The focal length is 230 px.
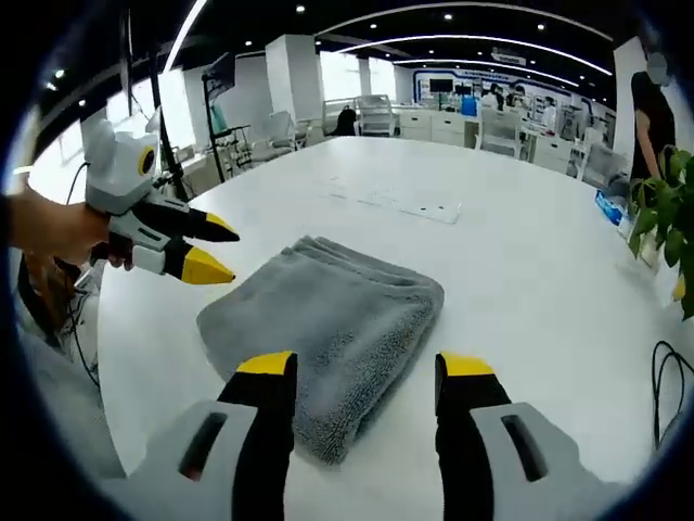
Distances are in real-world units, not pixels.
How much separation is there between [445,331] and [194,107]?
5022 millimetres

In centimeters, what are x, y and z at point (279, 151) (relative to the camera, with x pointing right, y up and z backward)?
(-105.7, 135.8, -270.3)

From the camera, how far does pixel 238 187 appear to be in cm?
61.6

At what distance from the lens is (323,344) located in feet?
0.525

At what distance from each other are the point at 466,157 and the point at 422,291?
2.147 ft

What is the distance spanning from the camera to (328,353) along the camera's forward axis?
0.153 meters

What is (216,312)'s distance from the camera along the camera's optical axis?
0.637 ft

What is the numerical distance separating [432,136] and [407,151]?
1.931 meters

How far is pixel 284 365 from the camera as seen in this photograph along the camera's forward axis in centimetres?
9.0

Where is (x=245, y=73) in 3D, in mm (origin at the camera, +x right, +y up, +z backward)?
(-2329, 3710, -3171)

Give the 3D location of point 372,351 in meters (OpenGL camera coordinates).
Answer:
(0.010, -0.068, -0.150)

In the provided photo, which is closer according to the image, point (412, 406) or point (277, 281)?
point (412, 406)

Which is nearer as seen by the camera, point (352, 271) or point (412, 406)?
point (412, 406)

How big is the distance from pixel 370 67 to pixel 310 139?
398.5 cm

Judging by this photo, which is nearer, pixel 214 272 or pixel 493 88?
pixel 214 272

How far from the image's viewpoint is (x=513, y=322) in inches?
7.43

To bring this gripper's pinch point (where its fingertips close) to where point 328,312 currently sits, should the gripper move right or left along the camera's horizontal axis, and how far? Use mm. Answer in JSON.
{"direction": "left", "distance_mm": 37}

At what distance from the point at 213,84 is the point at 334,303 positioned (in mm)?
2090

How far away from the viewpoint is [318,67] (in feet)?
11.170

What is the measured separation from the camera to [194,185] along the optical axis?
1.683 metres

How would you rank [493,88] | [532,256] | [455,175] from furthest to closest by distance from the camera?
[493,88]
[455,175]
[532,256]

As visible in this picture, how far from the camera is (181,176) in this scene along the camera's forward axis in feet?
2.225

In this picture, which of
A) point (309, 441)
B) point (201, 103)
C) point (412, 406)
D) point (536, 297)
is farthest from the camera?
point (201, 103)

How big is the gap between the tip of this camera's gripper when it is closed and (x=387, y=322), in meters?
0.041

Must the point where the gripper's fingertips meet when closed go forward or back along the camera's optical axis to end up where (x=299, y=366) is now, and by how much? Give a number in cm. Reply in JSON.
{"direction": "forward", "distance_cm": 1.9}

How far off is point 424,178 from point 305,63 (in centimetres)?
448.8

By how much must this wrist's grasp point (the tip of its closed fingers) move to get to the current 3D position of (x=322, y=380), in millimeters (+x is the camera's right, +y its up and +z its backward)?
(-36, -30, -9)
